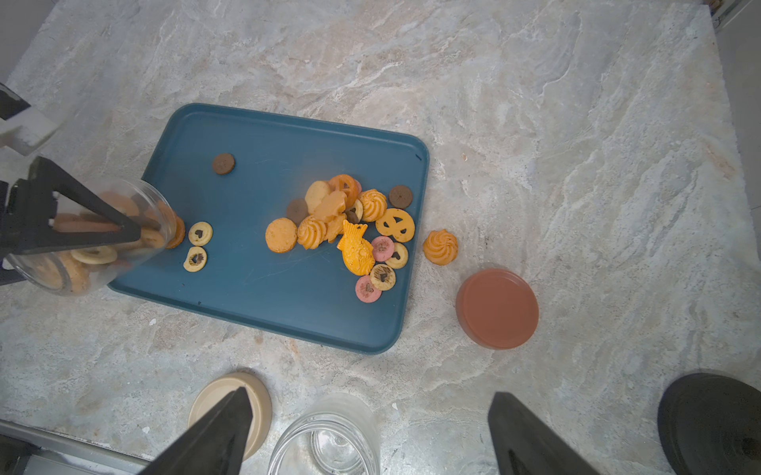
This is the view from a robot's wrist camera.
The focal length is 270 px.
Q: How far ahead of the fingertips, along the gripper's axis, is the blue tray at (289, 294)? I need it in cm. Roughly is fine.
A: 20 centimeters
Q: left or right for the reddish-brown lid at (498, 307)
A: right
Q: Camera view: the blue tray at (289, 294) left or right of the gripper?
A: left
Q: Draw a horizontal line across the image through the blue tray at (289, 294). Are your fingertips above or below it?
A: below
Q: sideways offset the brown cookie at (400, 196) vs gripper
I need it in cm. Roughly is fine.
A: 4 centimeters to the right
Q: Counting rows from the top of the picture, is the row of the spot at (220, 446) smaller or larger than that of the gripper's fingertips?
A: larger
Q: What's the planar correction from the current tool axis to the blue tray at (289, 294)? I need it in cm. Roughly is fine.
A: 10 centimeters to the left / 10 centimeters down
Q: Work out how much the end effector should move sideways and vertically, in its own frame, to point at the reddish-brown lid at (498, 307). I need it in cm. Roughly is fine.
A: 14 centimeters to the right / 9 centimeters down
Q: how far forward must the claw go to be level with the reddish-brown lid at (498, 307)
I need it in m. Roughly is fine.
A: 0.17 meters
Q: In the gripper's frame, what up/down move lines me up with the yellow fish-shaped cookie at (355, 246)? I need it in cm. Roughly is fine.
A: 4 centimeters down
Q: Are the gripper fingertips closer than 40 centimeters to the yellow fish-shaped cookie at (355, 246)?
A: yep
